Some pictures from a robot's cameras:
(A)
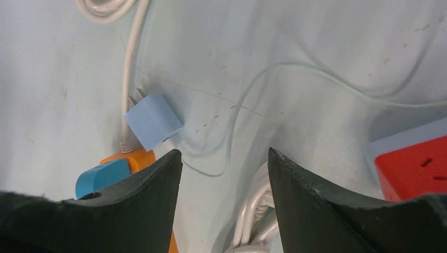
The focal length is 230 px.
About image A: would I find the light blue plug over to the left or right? left
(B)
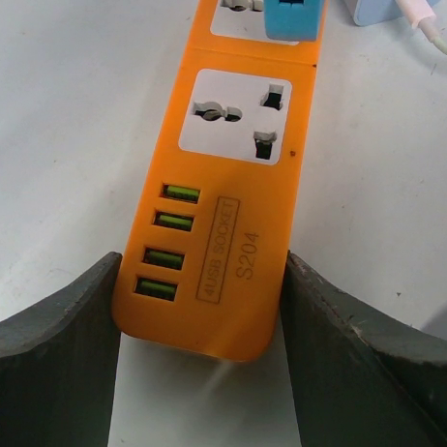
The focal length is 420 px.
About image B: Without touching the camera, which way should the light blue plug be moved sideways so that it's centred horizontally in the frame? left
